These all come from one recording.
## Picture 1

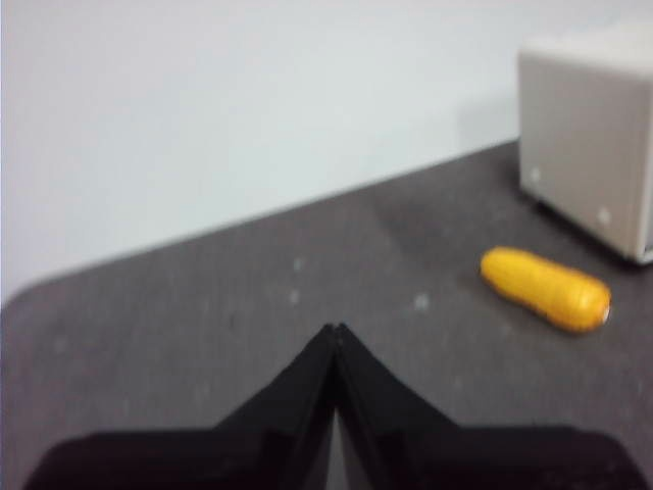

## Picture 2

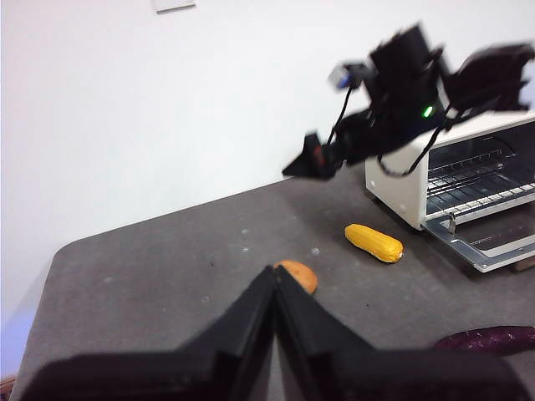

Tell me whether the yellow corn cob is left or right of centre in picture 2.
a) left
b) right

b) right

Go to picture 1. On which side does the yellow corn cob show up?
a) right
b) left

a) right

